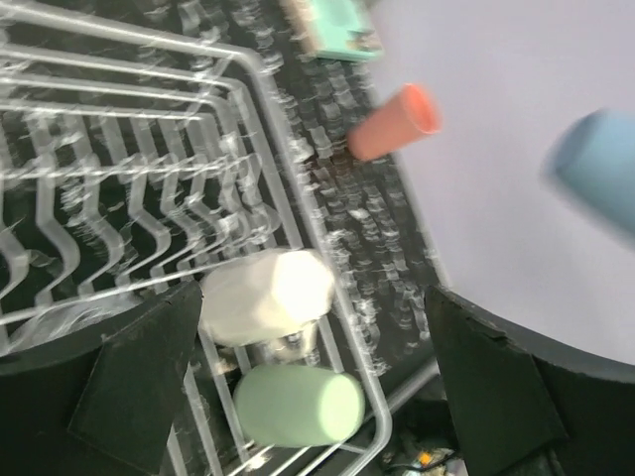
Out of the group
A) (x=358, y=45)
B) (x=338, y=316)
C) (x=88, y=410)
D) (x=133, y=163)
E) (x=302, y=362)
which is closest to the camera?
(x=88, y=410)

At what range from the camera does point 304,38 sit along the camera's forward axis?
66.3cm

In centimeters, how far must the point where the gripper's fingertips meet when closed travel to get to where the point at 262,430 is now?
24.8

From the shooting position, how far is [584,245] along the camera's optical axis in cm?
64.6

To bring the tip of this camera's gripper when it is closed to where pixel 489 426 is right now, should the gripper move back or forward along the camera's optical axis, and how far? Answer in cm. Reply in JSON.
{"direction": "back", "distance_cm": 5.3}

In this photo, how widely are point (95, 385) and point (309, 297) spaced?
25.0cm

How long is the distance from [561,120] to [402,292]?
0.39m

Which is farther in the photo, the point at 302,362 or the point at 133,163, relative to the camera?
the point at 302,362

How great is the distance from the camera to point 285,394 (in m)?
0.33

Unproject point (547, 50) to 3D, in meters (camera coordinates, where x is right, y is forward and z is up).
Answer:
(0.377, 0.632, 0.317)

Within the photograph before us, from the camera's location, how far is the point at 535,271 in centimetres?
70.4

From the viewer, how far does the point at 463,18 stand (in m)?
0.70

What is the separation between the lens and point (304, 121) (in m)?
0.61

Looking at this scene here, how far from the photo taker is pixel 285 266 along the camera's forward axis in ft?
1.04

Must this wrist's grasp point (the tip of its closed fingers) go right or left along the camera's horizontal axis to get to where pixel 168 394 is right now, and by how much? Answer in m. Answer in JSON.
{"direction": "left", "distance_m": 0.044}

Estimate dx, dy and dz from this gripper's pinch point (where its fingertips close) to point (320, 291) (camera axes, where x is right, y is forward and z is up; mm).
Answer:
(4, 185, -23)

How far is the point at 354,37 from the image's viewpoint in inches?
29.95

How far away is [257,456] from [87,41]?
0.47 metres

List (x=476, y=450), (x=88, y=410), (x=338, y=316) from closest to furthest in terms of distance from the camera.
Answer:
(x=88, y=410) → (x=476, y=450) → (x=338, y=316)

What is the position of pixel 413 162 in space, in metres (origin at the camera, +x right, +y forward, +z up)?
(0.198, 0.811, 0.167)

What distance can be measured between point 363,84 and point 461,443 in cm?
75.7

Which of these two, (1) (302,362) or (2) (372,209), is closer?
(1) (302,362)

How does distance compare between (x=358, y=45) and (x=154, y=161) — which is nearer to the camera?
(x=154, y=161)

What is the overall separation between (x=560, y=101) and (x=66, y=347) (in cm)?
75.8

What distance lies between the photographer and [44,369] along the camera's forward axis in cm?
6.3

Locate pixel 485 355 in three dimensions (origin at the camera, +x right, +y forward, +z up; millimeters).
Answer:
(43, 99, -29)

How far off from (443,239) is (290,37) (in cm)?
48.7
